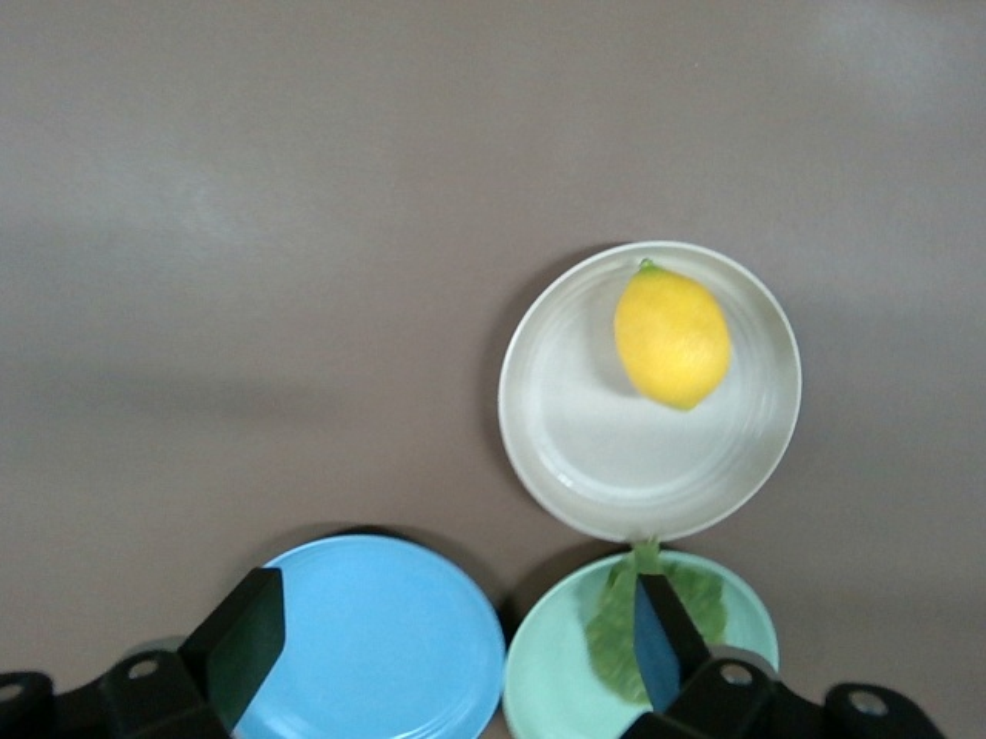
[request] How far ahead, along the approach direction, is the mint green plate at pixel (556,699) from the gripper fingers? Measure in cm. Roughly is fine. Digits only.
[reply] 26
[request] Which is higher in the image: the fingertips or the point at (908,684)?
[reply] the fingertips
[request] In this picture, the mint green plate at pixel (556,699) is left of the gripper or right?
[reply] right
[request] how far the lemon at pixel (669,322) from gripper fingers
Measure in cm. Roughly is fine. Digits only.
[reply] 22
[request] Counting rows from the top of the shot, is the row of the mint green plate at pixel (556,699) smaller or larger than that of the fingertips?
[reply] larger
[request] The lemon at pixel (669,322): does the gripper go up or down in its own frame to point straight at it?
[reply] up
